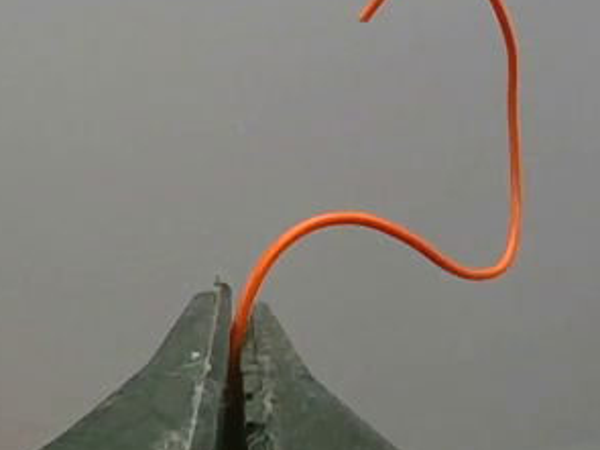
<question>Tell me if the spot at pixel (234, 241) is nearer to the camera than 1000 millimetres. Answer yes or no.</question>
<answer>yes</answer>
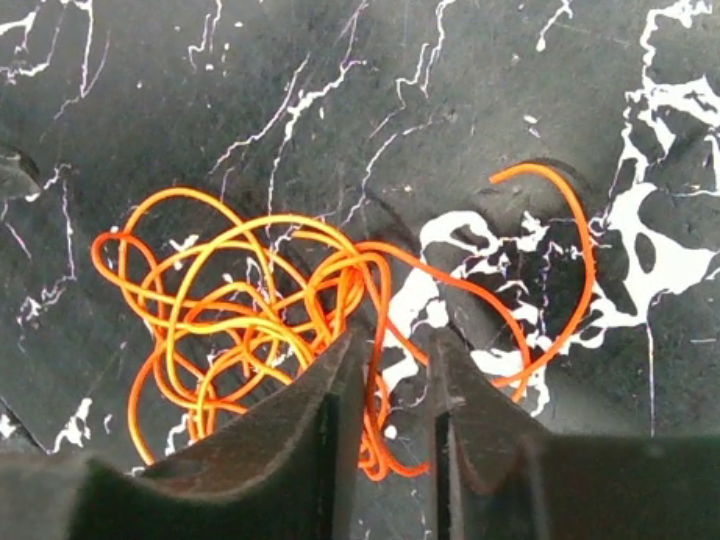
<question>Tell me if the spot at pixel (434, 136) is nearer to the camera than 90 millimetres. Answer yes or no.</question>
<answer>no</answer>
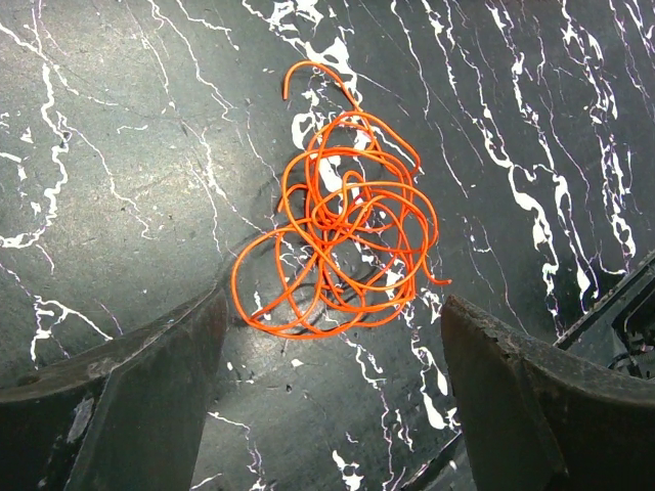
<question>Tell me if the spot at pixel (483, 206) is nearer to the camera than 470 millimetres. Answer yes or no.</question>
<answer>yes</answer>
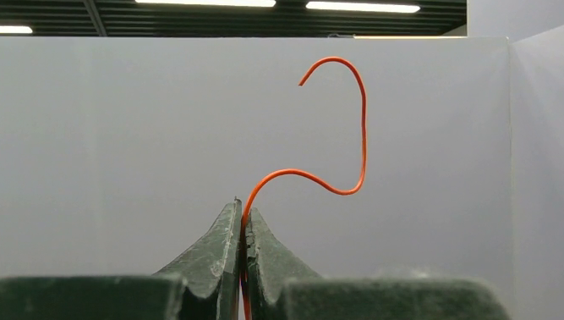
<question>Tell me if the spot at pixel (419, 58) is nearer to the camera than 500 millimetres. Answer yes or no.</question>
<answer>no</answer>
